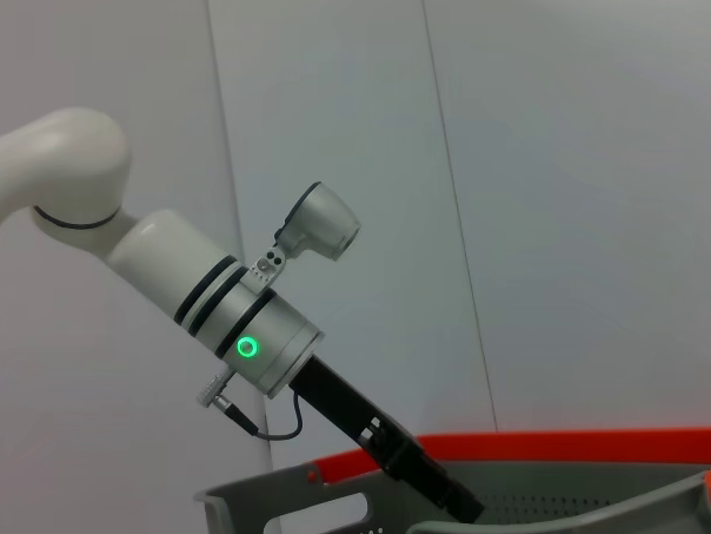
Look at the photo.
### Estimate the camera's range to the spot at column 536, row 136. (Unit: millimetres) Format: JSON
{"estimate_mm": 600}

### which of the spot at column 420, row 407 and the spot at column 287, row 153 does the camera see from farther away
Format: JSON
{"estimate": "spot at column 287, row 153"}

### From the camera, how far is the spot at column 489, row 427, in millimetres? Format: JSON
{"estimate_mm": 666}

